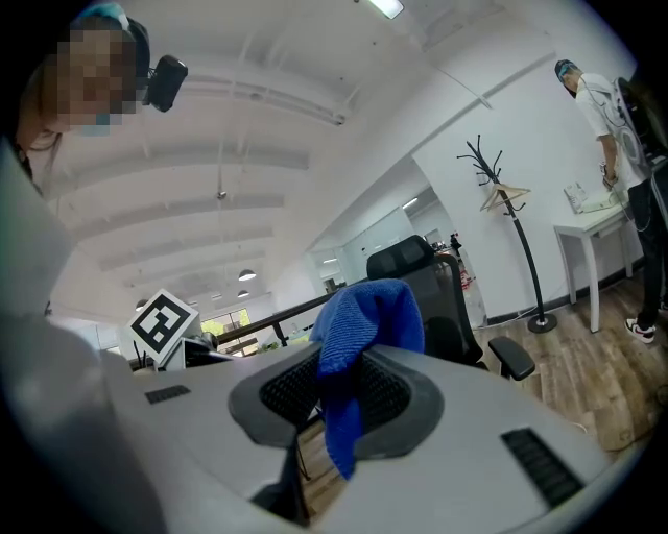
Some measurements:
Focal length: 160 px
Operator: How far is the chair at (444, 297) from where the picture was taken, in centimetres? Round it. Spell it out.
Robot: sixty-seven centimetres
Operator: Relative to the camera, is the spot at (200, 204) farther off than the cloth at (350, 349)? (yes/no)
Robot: yes
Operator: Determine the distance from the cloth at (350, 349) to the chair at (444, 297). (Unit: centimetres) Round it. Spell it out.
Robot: seventy-eight centimetres
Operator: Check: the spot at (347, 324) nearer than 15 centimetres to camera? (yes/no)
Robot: yes
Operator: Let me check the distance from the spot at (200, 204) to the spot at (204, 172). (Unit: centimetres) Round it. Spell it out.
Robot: ninety centimetres
